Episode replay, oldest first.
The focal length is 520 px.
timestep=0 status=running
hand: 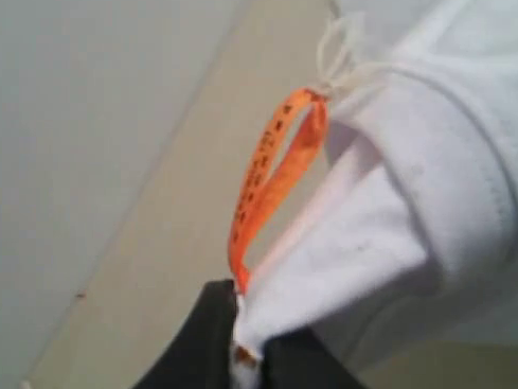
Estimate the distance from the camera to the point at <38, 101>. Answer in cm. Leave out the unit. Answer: 40.3
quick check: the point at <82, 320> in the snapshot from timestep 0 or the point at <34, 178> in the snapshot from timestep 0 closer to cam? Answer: point at <34, 178> in the snapshot from timestep 0
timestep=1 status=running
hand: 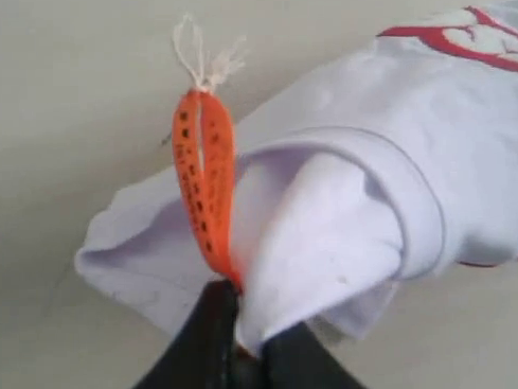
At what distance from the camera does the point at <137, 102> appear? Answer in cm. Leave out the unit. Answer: 35.1
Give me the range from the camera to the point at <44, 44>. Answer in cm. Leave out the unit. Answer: 34.7
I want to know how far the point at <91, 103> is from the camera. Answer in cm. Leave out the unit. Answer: 35.0
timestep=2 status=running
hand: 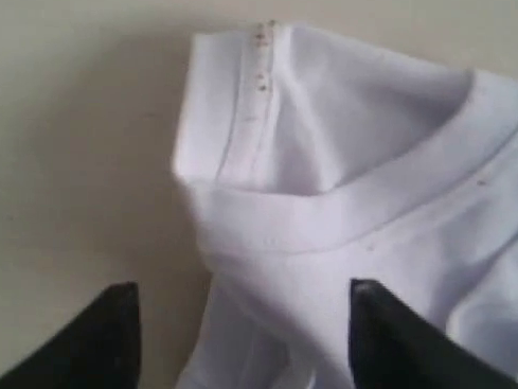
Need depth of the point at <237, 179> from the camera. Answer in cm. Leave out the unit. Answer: 18.1
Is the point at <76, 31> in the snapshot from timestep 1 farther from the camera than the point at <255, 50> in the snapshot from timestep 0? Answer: No.
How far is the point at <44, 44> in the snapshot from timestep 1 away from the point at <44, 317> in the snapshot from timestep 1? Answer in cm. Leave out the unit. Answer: 18.4
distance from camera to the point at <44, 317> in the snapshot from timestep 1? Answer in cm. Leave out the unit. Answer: 34.7
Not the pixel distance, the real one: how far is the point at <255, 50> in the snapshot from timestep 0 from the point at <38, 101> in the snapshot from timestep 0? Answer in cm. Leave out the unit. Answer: 19.2
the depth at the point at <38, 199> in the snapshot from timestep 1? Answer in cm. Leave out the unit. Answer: 34.7
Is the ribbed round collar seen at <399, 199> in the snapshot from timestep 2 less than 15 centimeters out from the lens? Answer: No.
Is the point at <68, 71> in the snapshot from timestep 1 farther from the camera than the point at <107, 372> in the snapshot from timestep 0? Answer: No.
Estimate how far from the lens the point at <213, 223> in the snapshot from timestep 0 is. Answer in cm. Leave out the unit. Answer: 46.1
